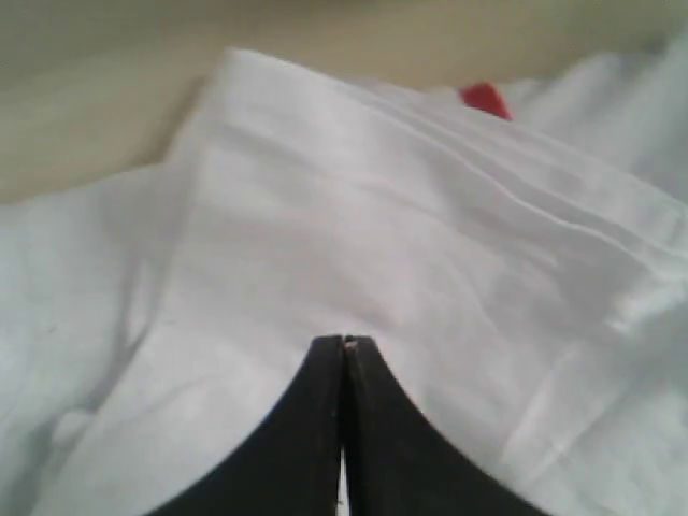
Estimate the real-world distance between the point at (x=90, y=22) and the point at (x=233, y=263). Approximately 4.0 inches
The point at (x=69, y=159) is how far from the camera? Approximately 7.7 inches
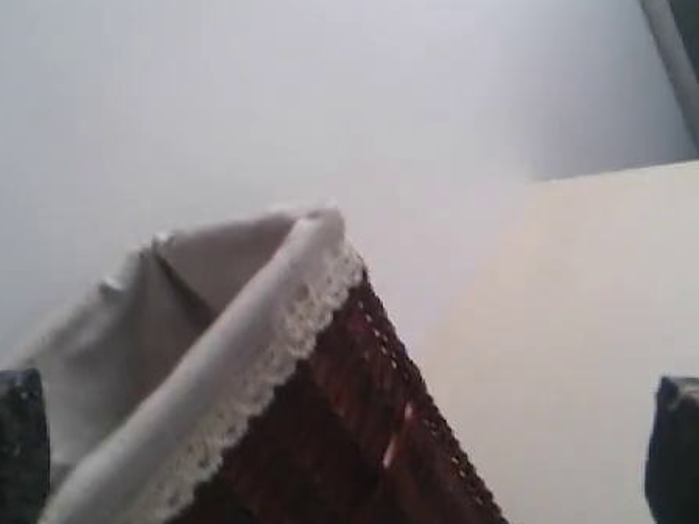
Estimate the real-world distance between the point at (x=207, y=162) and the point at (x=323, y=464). Approximately 15.7 inches
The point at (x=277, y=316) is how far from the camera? Approximately 17.9 inches
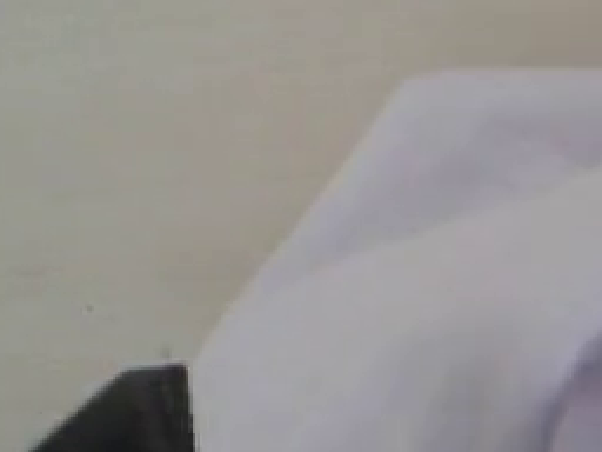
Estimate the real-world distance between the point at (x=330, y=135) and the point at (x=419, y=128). Approximately 0.6 inches
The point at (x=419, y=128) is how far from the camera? Approximately 7.9 inches
